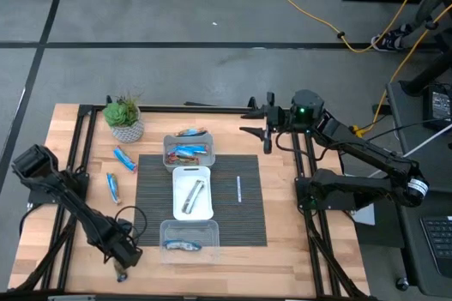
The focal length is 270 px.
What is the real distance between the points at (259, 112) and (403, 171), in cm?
38.7
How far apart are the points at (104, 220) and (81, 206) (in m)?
0.073
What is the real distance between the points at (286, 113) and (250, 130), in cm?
11.3
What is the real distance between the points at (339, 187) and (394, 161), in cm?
21.7
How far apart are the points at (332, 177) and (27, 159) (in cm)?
89.9
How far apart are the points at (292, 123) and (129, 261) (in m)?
0.603
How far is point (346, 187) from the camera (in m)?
0.847
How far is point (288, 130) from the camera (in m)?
0.791
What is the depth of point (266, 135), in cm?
81.0
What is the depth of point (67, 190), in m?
0.672
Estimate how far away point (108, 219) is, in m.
0.740
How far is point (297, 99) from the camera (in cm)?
72.0
